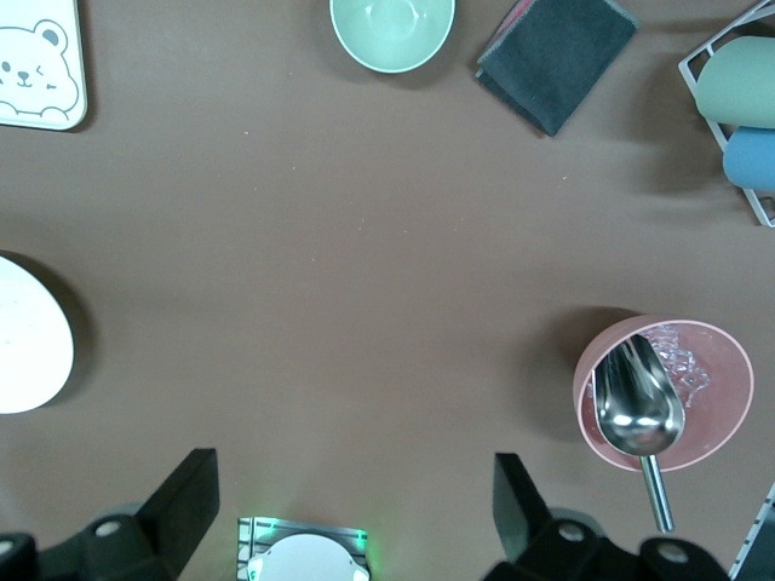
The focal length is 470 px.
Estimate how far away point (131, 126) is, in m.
0.534
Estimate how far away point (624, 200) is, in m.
0.554
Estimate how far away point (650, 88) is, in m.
0.515
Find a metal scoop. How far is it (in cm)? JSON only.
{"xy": [642, 418], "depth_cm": 55.0}
